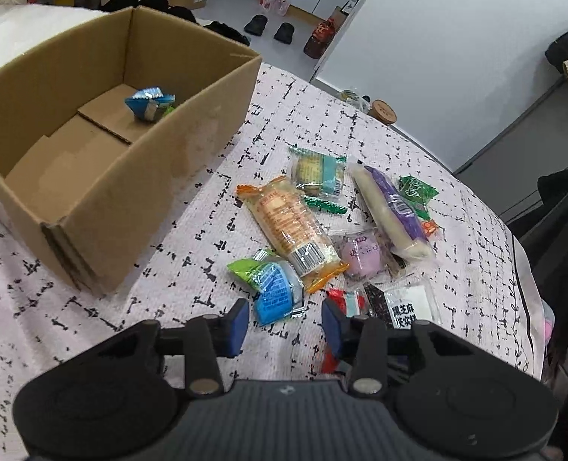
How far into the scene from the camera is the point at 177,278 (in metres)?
0.180

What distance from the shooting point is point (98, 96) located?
21.7cm

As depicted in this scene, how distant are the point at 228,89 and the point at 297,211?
0.355 feet

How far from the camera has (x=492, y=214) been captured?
41.3 centimetres

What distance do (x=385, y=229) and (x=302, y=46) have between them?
1.732m

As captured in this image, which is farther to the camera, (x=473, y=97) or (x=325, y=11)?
(x=325, y=11)

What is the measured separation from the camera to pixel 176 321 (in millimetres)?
165

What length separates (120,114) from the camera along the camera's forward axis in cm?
22.0

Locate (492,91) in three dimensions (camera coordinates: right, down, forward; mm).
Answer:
(981, -667, 914)

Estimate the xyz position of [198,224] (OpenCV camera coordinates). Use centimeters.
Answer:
(-6.5, -0.5, 20.8)

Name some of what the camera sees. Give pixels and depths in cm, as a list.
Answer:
- blue-green packet (271, 288): 18.2 cm
- cardboard box (114, 198): 10.6 cm

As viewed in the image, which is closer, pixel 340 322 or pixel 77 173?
pixel 340 322

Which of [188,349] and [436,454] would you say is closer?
[436,454]

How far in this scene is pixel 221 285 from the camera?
192 mm

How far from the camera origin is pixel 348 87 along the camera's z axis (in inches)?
47.40

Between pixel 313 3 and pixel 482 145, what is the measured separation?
1753mm

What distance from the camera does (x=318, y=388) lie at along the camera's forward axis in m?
0.058
